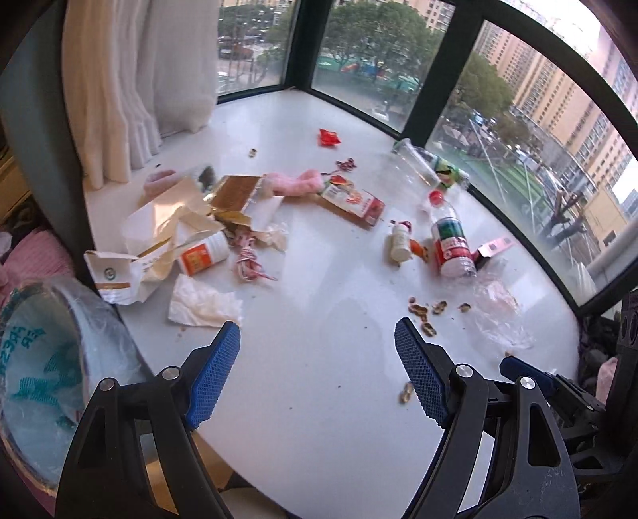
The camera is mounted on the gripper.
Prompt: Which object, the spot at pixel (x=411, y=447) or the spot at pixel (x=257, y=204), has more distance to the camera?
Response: The spot at pixel (x=257, y=204) lies farther out.

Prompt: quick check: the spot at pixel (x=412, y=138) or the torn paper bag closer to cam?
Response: The torn paper bag is closer to the camera.

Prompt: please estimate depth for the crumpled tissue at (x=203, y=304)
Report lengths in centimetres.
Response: Depth: 26.5 centimetres.

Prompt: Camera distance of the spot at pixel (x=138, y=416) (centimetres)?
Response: Estimated at 5.4 centimetres.

